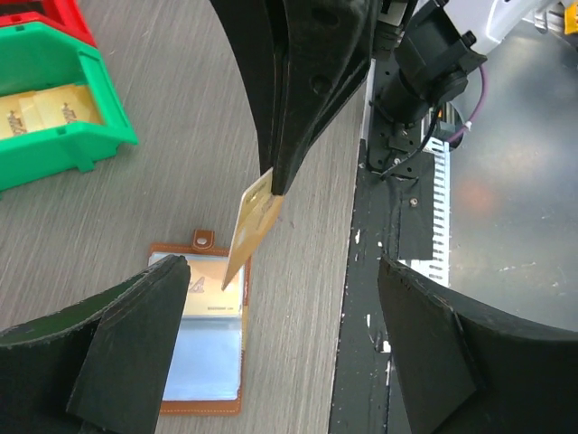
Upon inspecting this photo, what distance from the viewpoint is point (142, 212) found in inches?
14.59

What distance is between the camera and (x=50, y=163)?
0.339 meters

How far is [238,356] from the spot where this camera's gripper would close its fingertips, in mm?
230

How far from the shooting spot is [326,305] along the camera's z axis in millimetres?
384

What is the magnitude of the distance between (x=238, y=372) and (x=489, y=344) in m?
0.312

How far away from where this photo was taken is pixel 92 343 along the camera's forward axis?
0.072 m

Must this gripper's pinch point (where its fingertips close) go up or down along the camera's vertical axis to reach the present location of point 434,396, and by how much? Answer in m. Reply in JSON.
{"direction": "down", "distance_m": 0.026}

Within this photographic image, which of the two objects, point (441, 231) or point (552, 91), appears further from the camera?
point (552, 91)

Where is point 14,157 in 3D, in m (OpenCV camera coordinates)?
(-0.239, -0.053, 0.305)

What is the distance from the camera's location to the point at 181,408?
32.1 cm

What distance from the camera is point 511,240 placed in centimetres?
46.1

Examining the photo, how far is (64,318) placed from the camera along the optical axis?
79mm

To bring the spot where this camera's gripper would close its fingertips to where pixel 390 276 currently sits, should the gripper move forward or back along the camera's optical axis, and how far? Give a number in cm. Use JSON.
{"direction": "back", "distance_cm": 2.6}

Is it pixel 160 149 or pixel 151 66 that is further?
pixel 151 66

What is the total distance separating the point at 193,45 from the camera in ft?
1.458

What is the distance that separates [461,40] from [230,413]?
1.340ft

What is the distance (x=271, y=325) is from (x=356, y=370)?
10.2 cm

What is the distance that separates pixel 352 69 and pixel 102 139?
27.1 cm

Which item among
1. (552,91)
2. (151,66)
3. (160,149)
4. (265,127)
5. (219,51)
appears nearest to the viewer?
(265,127)

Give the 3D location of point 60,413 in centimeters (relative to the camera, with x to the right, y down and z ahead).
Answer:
(-4.3, 3.6, 6.6)

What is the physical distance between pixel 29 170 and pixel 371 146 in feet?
1.221

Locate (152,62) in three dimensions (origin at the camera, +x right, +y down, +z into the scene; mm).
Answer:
(-166, -188, 425)

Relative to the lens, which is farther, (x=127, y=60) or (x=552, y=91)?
(x=552, y=91)

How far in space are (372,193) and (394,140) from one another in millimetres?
79

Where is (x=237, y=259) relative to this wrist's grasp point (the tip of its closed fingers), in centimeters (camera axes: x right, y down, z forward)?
(-2.2, 0.1, 2.4)

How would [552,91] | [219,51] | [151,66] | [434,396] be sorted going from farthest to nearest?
[552,91] > [219,51] > [151,66] > [434,396]

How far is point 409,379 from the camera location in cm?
10.5
